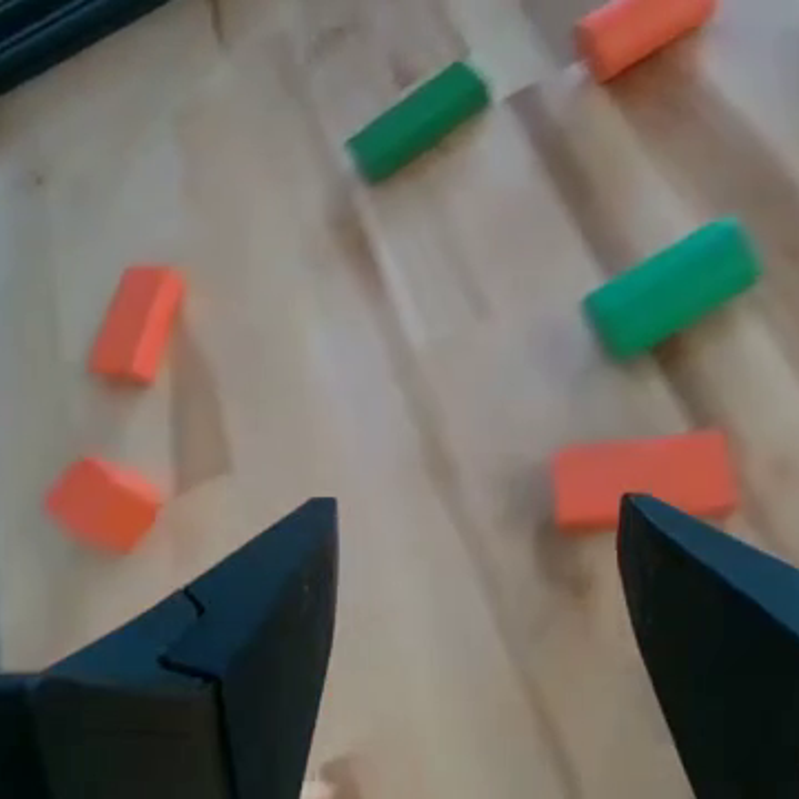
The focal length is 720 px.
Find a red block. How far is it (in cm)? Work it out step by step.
Position in the image: (649, 478)
Edge pixels: (552, 492), (738, 471)
Size in pixels = √((738 - 552)² + (492 - 471)²) = 187 px
Actual size ≈ 6.4 cm
Depth = focal length × actual size / size in pixels = 720 × 6.4 / 187 = 24.6 cm
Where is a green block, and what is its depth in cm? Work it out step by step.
Position in the image: (671, 282)
Edge pixels: (595, 336), (750, 241)
Size in pixels = √((750 - 595)² + (336 - 241)²) = 182 px
Actual size ≈ 6.8 cm
Depth = focal length × actual size / size in pixels = 720 × 6.8 / 182 = 26.9 cm
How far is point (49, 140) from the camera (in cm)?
46.5
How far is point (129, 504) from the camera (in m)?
0.310
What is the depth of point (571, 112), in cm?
35.0
